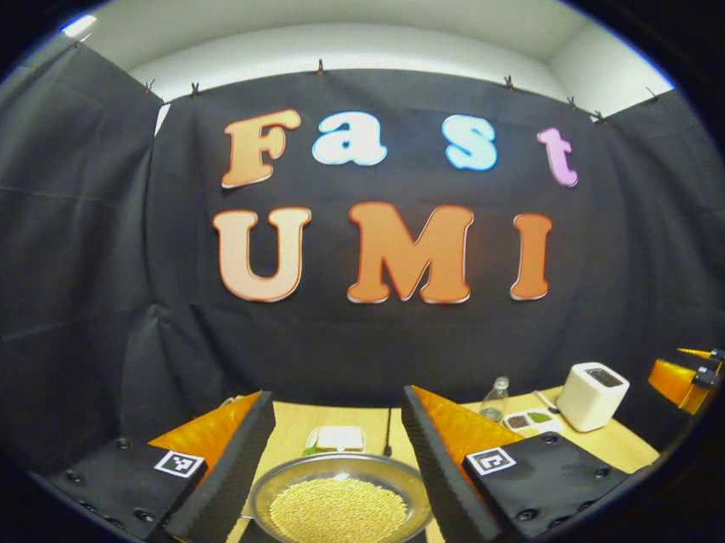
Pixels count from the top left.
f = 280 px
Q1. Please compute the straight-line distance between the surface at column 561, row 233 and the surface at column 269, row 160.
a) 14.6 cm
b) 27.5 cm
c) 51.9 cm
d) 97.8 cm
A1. d) 97.8 cm

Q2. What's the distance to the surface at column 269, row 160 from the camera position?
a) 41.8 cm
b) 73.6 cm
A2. b) 73.6 cm

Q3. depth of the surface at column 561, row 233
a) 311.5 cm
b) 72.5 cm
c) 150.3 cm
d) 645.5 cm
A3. b) 72.5 cm

